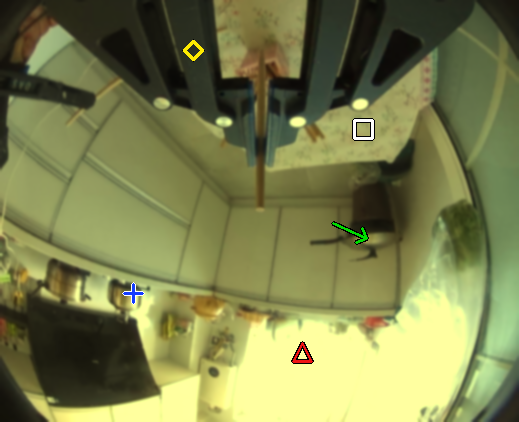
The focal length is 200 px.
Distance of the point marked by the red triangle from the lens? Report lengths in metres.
The point marked by the red triangle sits about 1.441 metres away.

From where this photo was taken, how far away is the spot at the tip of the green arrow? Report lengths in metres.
Estimated at 0.849 metres.

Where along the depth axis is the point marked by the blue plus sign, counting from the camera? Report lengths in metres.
Somewhere near 0.902 metres.

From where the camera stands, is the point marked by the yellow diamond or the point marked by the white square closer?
The point marked by the yellow diamond is in front.

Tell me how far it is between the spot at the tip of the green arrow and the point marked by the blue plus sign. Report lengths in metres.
About 1.275 metres, straight-line.

